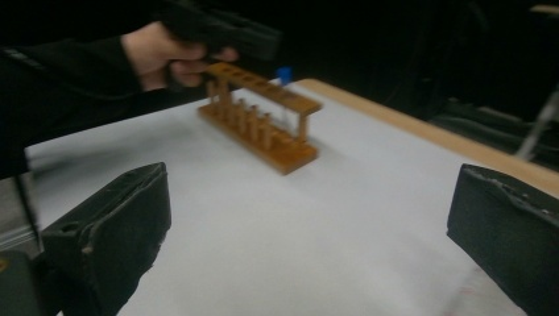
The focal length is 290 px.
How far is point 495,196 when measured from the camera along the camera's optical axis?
73 mm

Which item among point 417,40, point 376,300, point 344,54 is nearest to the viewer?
point 376,300

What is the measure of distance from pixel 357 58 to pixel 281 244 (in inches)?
57.21

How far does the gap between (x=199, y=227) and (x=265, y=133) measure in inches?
5.95

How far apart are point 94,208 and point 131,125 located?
0.486 metres

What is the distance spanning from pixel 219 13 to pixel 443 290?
0.363m

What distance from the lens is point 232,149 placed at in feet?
1.430

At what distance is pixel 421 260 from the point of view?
0.276 m

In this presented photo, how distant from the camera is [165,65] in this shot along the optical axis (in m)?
0.356

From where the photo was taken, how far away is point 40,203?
1.110ft

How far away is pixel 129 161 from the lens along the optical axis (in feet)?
1.342

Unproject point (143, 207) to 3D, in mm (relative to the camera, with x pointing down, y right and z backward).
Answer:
(13, -35, -73)

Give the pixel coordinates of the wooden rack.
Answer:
[264, 131]

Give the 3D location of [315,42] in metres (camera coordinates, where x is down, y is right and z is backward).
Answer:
(-0.587, 0.189, -1.445)

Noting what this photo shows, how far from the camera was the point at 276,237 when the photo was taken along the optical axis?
0.978 ft

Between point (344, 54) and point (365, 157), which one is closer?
point (365, 157)

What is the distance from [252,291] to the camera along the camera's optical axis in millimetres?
250

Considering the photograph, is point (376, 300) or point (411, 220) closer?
point (376, 300)
